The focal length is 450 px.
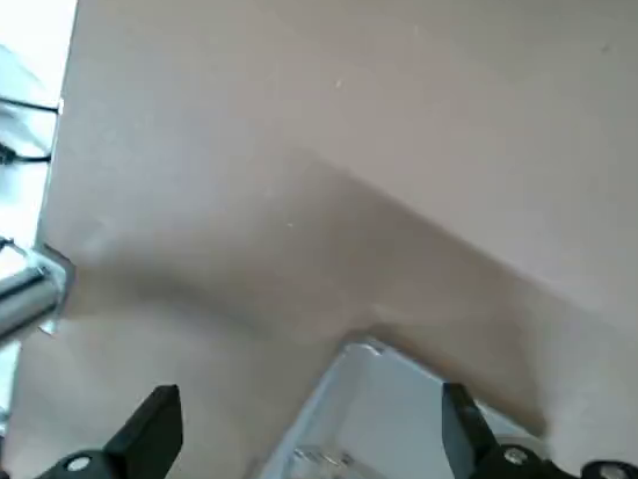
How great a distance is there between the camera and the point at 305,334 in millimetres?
345

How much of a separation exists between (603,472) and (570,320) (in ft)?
0.714

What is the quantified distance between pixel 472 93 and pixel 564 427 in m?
0.237

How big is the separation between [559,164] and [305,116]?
15.7 centimetres

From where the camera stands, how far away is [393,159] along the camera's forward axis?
0.922 feet

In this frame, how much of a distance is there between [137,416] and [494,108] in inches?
9.21

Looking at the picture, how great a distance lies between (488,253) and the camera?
11.10 inches

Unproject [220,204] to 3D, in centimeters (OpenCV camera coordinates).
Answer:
(-7.1, -2.5, 33.0)

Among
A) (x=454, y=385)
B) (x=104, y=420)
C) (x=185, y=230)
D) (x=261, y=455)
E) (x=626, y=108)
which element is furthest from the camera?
(x=104, y=420)

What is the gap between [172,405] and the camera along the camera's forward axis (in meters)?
0.134

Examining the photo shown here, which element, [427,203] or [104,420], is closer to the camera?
[427,203]

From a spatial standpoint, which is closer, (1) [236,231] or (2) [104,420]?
(1) [236,231]

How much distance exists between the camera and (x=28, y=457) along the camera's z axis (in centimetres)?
51.8

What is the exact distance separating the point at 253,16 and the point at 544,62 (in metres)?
0.174

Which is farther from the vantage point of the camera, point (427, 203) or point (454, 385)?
point (427, 203)

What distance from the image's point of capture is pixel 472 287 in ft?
0.960

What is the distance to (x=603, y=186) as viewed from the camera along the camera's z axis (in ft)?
0.815

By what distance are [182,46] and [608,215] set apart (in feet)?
0.942

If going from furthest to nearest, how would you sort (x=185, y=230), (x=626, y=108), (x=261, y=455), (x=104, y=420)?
(x=104, y=420)
(x=261, y=455)
(x=185, y=230)
(x=626, y=108)

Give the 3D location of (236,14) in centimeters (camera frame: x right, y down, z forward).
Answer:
(-5.2, -14.1, 28.1)

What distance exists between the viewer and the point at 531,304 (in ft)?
0.933

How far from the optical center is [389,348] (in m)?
0.323

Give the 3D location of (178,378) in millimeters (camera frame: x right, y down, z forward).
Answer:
(-124, 123, 404)
